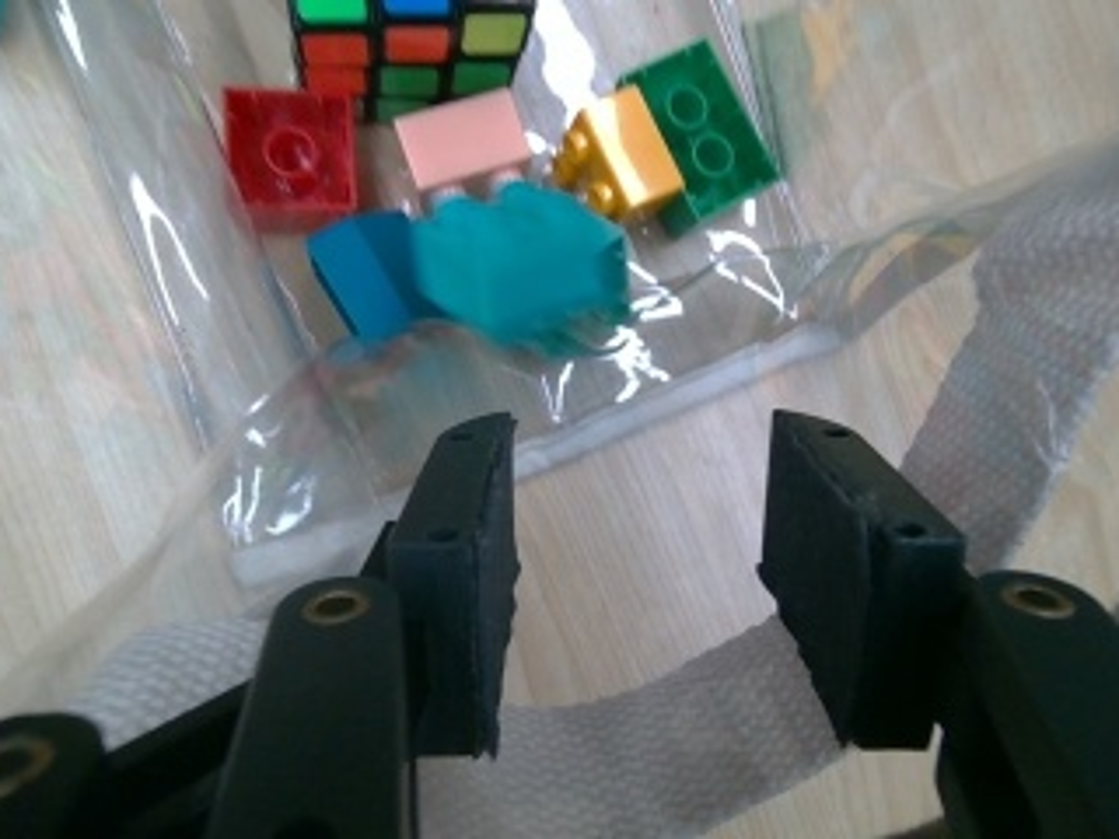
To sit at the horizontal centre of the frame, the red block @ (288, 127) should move right.
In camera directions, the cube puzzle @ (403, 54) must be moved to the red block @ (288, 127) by 3.3 cm to the left, 1.3 cm down and 1.3 cm forward.
